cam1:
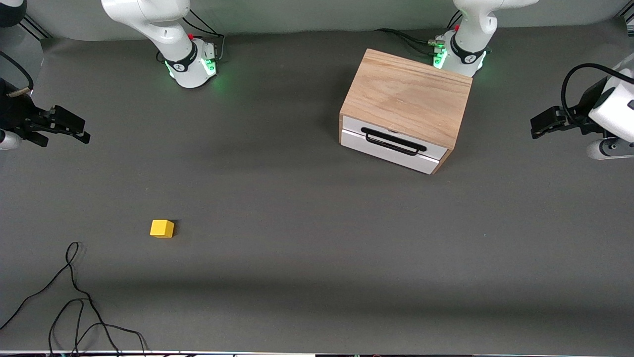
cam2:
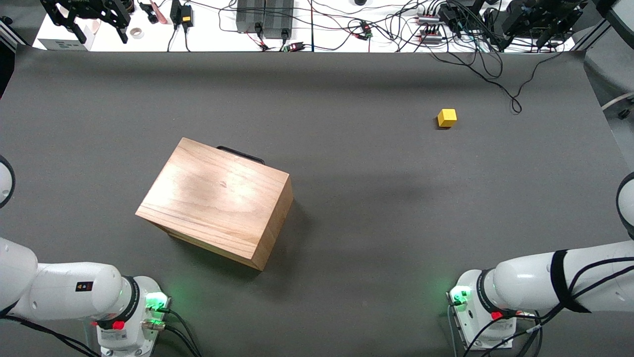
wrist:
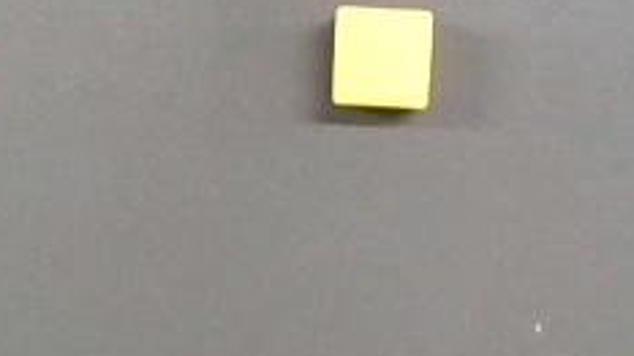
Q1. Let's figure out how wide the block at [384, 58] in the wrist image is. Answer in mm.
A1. about 55 mm

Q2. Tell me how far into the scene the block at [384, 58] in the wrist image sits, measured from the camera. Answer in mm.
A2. about 547 mm

